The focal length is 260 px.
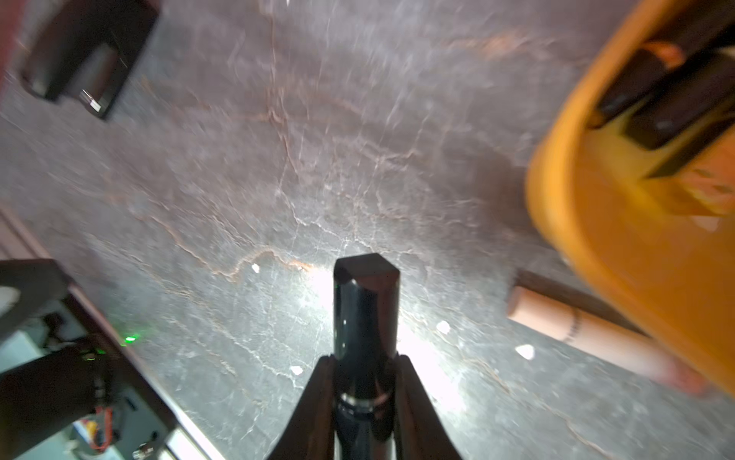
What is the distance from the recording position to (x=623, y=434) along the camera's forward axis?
0.146 metres

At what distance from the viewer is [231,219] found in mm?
205

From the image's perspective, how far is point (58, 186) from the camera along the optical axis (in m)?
0.256

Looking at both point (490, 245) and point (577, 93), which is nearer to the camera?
point (577, 93)

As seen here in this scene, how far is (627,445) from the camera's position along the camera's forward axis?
5.75 inches

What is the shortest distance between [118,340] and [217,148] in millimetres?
207

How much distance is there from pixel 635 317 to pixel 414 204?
0.352 ft

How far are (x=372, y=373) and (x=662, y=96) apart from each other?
166 millimetres

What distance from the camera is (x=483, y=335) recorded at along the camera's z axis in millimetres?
161

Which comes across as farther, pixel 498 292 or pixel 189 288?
pixel 189 288

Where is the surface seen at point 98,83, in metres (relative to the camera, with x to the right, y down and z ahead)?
(-0.220, -0.109, 0.214)

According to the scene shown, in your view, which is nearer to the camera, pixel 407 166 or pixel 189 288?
pixel 407 166

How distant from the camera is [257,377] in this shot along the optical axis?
0.210 metres

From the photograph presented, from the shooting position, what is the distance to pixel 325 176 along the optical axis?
0.181 metres

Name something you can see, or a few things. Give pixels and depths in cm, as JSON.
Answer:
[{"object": "pink lipstick", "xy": [588, 331], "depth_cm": 13.2}, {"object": "black lipstick", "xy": [366, 302], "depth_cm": 6.9}]

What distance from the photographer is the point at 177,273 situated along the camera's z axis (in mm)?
224

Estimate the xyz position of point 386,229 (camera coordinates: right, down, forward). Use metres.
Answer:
(0.016, 0.003, 0.172)

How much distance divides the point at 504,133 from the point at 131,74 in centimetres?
29.8
